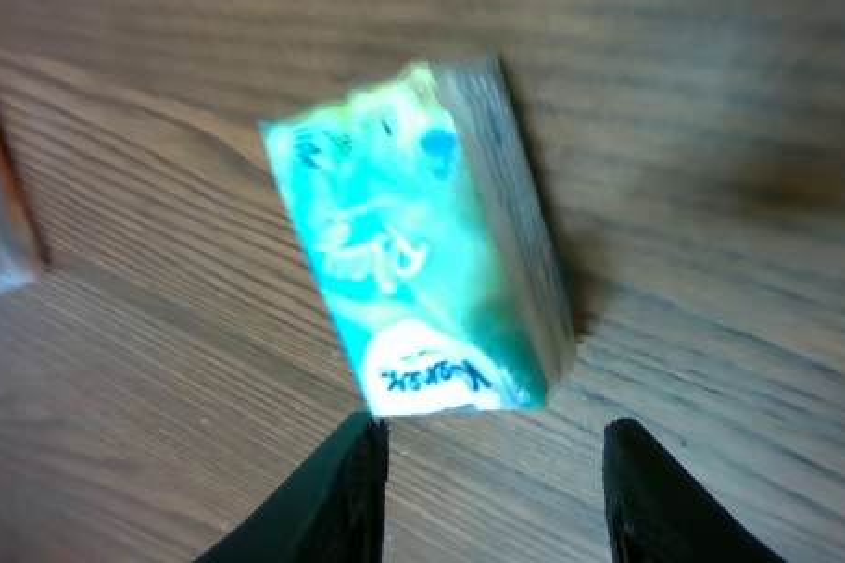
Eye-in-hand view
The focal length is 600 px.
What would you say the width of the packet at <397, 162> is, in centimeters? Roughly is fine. Approximately 5 cm
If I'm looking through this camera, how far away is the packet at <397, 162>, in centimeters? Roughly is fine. Approximately 12 cm
